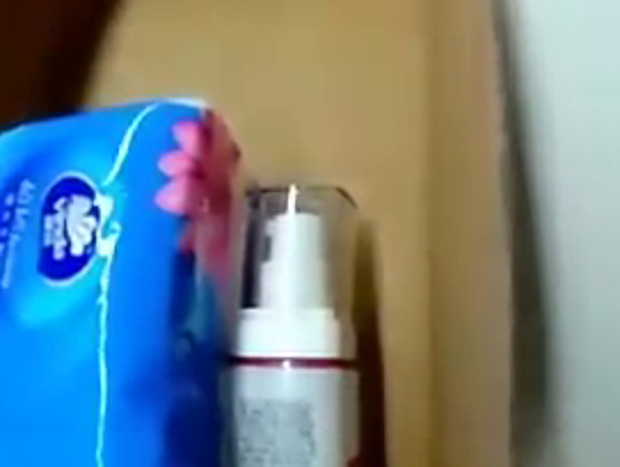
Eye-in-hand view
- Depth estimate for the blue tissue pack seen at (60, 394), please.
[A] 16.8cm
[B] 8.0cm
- B
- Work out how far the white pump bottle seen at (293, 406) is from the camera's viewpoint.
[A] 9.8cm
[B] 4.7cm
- A
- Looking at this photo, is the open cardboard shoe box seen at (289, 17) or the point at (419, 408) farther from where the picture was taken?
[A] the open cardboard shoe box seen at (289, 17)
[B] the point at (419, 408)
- A
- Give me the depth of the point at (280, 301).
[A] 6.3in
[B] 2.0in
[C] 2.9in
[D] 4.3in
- D
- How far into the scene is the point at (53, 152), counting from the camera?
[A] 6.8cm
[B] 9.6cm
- B
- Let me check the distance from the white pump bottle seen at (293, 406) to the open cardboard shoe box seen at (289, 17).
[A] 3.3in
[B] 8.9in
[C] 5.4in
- C
